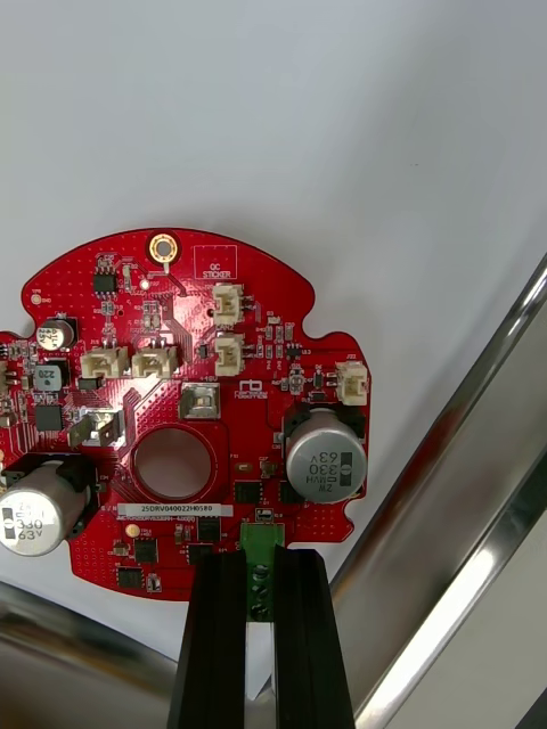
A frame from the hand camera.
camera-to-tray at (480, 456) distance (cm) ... 12
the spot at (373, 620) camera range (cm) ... 12
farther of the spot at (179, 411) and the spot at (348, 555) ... spot at (348, 555)
